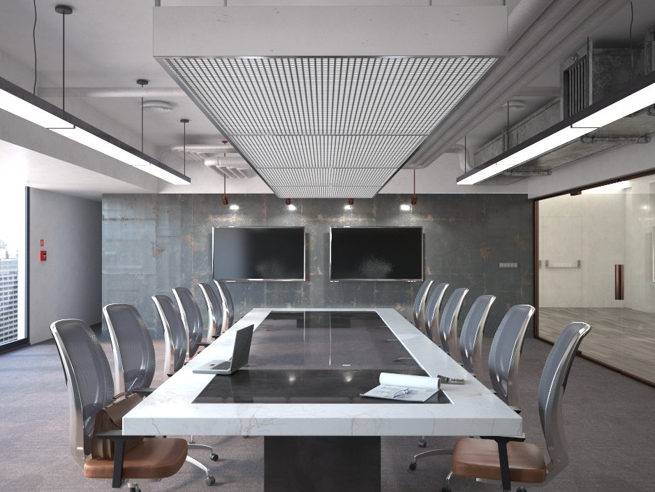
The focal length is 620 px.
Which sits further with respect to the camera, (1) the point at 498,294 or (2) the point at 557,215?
(1) the point at 498,294

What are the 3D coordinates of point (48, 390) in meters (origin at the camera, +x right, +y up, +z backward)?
(-3.07, -1.59, -6.79)

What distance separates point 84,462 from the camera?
3.26 m

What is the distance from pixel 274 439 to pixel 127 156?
12.2 ft

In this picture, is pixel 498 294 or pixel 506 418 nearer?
pixel 506 418

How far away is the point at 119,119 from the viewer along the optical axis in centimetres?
858

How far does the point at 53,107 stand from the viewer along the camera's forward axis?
167 inches

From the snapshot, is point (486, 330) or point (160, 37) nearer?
point (160, 37)

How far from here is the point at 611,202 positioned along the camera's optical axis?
8030 millimetres

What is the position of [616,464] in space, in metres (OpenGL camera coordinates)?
(2.08, -1.57, -4.48)

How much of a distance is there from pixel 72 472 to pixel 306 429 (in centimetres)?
226

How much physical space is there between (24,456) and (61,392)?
216 cm

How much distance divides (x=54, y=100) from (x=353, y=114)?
14.7 feet

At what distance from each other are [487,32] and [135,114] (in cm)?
670

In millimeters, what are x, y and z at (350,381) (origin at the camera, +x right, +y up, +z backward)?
(142, -822, -3768)

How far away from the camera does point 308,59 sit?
2505 millimetres

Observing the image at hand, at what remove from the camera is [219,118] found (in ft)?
11.9

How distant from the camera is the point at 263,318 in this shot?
7186 millimetres

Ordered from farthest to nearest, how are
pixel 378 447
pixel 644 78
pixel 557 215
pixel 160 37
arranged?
pixel 557 215, pixel 644 78, pixel 378 447, pixel 160 37

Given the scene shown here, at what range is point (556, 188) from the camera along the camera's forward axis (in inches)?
378

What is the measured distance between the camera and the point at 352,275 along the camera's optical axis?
10.8 m

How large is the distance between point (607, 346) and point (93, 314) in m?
9.68

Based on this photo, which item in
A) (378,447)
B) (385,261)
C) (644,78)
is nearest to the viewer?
(378,447)
